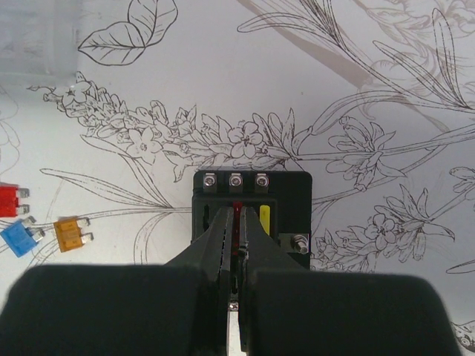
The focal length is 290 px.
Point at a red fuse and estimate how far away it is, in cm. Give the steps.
Position in the image: (10, 194)
Opposite edges: (14, 186), (14, 216)
Apparent span = 216 − 186 = 30 px
Actual span ≈ 1.8 cm
Distance from the camera = focal length × actual span / apparent span = 290 × 1.8 / 30 = 17.4 cm
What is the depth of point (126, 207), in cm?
17.8
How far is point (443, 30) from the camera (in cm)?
17.5
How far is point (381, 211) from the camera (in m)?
0.18
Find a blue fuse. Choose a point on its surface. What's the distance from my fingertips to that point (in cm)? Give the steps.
Where the fingertips would meet: pixel (228, 215), depth ≈ 14.9 cm
Blue fuse: pixel (20, 239), depth ≈ 17.5 cm
Ahead = object depth − fingertip depth = 17.5 − 14.9 = 2.6 cm
Right of the fingertips ≈ -12.7 cm
Down from the fingertips ≈ 1.8 cm
Straight-line distance = √(ahead² + right² + down²) = √(2.6² + (-12.7)² + 1.8²) = 13.1 cm
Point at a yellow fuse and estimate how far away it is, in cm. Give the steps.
Position in the image: (70, 237)
Opposite edges: (69, 218), (77, 247)
Apparent span = √((77 − 69)² + (247 − 218)²) = 30 px
Actual span ≈ 1.8 cm
Distance from the camera = focal length × actual span / apparent span = 290 × 1.8 / 30 = 17.4 cm
